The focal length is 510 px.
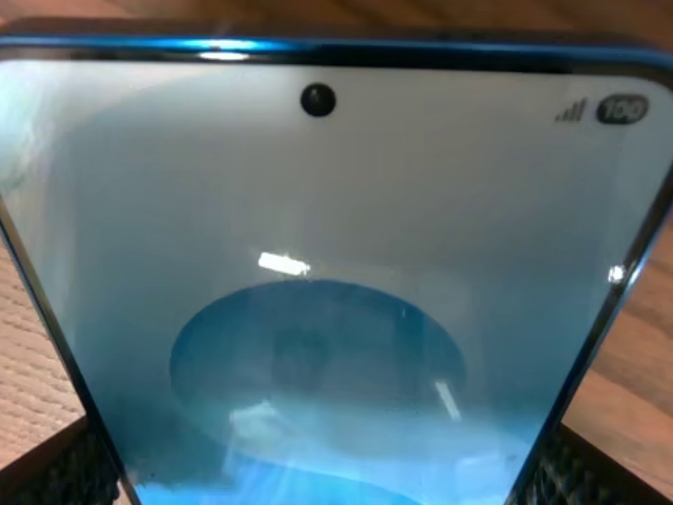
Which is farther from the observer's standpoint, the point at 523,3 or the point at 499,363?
the point at 523,3

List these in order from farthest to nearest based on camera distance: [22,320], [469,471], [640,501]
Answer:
[22,320] > [469,471] > [640,501]

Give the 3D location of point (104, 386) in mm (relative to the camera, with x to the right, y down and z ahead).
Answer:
(-38, 22, 81)

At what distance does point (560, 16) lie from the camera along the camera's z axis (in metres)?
0.099

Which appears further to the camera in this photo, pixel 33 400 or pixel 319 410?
pixel 33 400

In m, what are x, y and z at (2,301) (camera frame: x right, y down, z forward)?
(-0.079, 0.012, 0.117)

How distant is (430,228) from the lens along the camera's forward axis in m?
0.067

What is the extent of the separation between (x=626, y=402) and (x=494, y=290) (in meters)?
0.087

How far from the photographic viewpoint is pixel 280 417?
0.273 ft

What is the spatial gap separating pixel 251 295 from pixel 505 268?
0.035 m

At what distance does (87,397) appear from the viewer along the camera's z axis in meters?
0.082

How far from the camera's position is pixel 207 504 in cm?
9.4

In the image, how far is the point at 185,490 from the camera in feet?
0.302

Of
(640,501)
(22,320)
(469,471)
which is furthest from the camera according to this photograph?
(22,320)

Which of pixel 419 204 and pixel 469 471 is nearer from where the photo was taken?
pixel 419 204

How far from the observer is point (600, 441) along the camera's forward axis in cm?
13.6

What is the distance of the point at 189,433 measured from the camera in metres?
0.085

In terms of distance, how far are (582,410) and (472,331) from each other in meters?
0.078

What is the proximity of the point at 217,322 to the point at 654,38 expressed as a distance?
99 mm

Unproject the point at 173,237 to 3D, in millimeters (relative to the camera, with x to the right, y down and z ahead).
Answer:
(-22, -2, 68)

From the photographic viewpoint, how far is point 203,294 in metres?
0.072

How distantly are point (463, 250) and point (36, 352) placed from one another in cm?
10.8

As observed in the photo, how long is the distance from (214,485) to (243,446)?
0.040 ft
